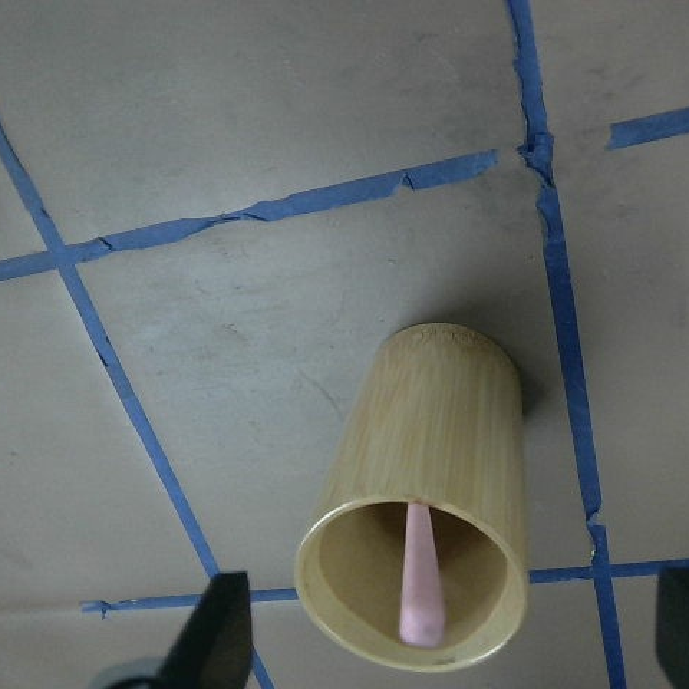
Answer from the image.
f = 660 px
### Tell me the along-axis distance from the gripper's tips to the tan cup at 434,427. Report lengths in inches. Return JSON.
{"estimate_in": 3.3}

